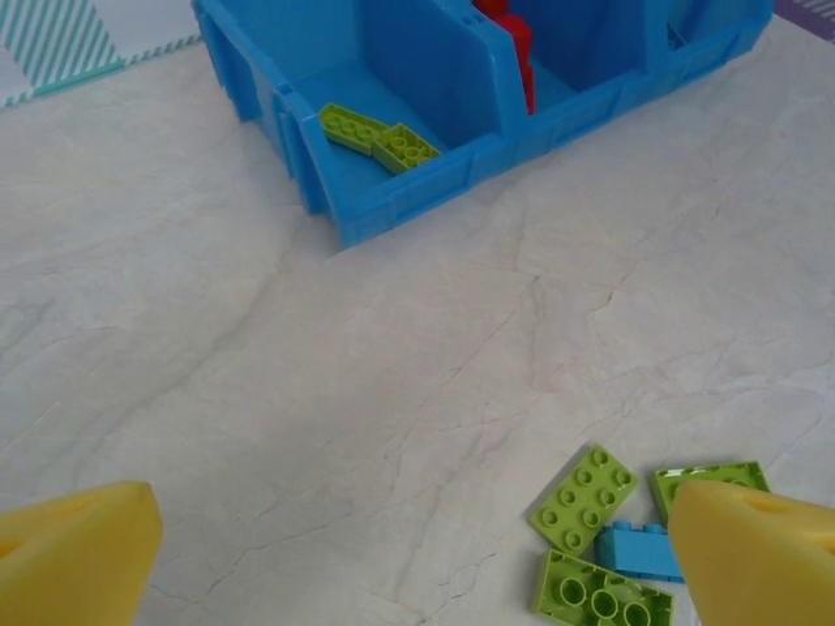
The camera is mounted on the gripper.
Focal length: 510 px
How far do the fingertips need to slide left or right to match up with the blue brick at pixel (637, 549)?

right by 11.4 centimetres

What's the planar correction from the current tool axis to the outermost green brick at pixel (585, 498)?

right by 9.9 centimetres, then down by 14.9 centimetres

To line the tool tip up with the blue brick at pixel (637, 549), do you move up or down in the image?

down

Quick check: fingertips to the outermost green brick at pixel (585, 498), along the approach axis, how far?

around 14.6 centimetres

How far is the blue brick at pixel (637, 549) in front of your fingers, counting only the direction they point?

around 11.0 centimetres

